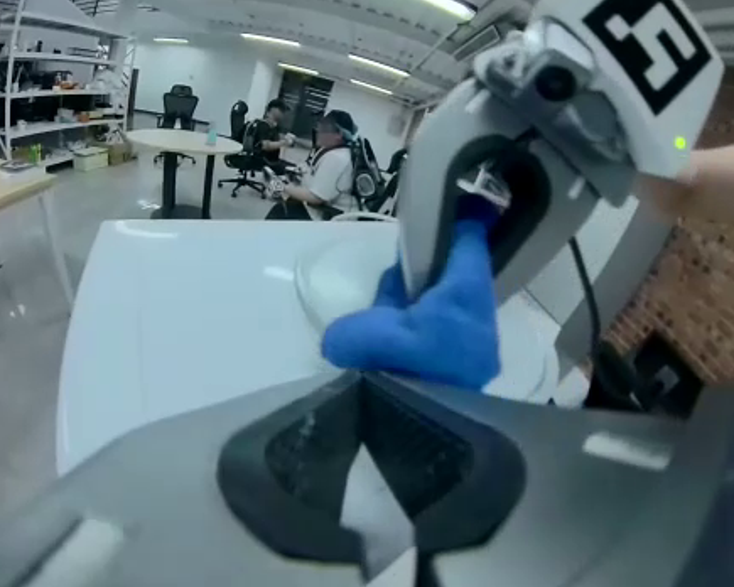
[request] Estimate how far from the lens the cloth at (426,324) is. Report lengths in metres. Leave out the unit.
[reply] 0.11
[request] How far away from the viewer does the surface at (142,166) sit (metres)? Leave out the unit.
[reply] 2.44
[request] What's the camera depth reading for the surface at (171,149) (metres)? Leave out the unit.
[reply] 1.23
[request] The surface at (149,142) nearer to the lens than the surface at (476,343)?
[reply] no
